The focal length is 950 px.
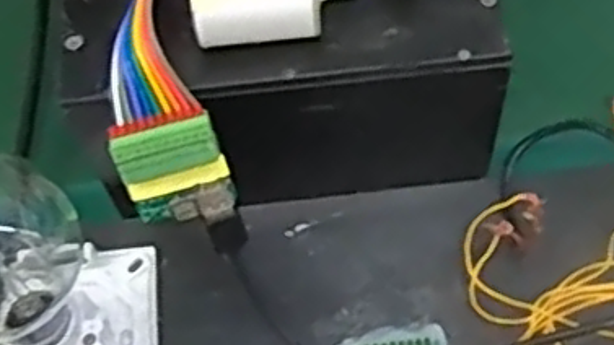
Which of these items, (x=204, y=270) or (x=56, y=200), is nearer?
(x=56, y=200)

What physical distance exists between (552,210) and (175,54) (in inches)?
7.83

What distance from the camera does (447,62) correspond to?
1.249ft

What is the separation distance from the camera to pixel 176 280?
0.449 metres

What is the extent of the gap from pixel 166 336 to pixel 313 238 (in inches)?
3.20

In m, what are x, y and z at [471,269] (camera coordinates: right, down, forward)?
(0.073, 0.043, 0.419)

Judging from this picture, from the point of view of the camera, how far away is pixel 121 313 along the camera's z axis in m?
0.440

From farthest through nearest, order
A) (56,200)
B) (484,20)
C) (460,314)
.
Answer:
(460,314)
(484,20)
(56,200)

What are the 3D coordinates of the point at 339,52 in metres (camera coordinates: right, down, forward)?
(0.013, -0.048, 0.383)

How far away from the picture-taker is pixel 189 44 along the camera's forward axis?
0.381 m

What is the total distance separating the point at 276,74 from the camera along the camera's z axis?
37.9 centimetres

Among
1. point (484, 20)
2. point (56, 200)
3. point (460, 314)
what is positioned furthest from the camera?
point (460, 314)

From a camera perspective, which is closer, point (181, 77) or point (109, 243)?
point (181, 77)

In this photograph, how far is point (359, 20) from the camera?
1.276 ft

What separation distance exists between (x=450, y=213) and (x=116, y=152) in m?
0.166

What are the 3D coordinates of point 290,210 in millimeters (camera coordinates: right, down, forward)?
(-8, 18, 458)

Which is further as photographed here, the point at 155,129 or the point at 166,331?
the point at 166,331

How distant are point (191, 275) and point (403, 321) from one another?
0.101 m

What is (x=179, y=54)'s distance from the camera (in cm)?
38.2

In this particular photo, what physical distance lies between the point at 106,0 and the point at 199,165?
8.1 cm

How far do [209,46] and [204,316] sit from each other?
0.427 feet

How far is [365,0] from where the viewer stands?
39.0cm

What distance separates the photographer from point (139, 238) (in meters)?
0.455
